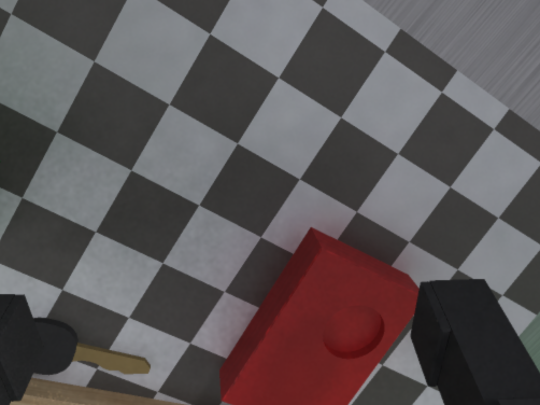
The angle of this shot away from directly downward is 24°.
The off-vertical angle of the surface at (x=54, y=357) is 90°.
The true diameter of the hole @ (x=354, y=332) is 0.9 inches.
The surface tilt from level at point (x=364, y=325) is 0°.
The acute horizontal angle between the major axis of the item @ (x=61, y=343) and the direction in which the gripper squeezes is 23°.
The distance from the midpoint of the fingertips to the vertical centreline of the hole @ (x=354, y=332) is 2.2 inches.
